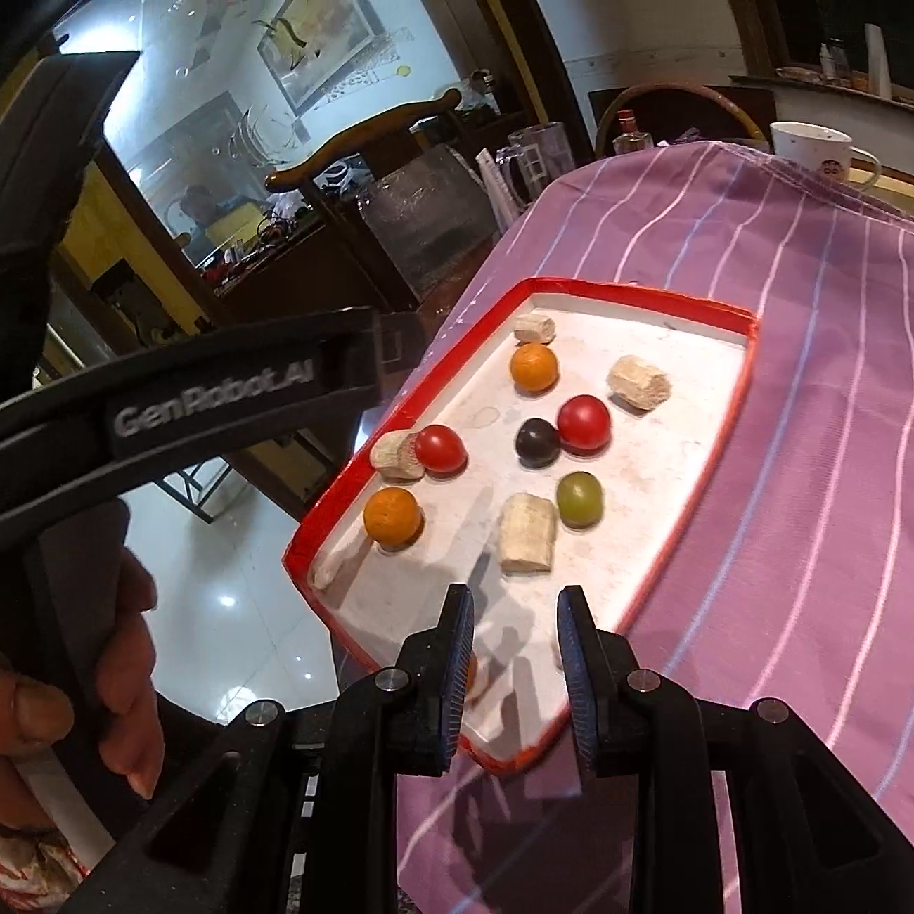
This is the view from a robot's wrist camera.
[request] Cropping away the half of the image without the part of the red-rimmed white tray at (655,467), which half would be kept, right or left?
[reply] right
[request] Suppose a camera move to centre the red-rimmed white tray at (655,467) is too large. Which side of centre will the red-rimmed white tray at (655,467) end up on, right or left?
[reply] left
